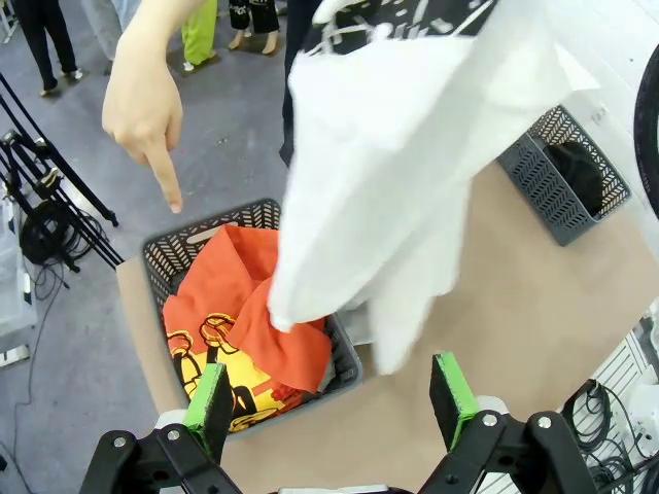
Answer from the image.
**Question:** Guess how far the surface at [483, 180] is from the lens. Answer in a sentence.
**Answer:** That's 76.6 cm.

**Question:** Which of the surface at [253, 276] and the surface at [93, 168] is at the greater distance from the camera? Answer in a sentence.
**Answer:** The surface at [93, 168] is further away.

**Question:** Report the depth value at the surface at [312, 383]. Tell me briefly.
**Answer:** 42.9 cm, roughly.

